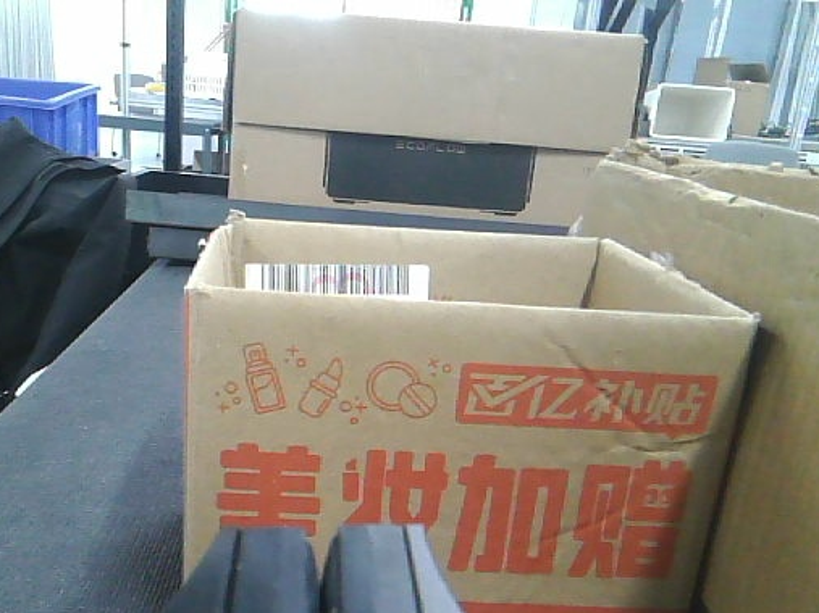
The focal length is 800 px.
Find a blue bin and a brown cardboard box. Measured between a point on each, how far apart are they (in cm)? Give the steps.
Blue bin: at (57, 112), depth: about 161.1 cm
Brown cardboard box: at (483, 121), depth: about 96.2 cm
Gap across the image: about 74.1 cm
Depth gap = 161.1 - 96.2 = 64.9 cm
Total distance = sqrt(gap across the image^2 + depth gap^2) = sqrt(74.1^2 + 64.9^2) = 98.5 cm
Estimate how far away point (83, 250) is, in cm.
114.8
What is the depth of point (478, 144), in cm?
97.7
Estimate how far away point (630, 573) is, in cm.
32.7
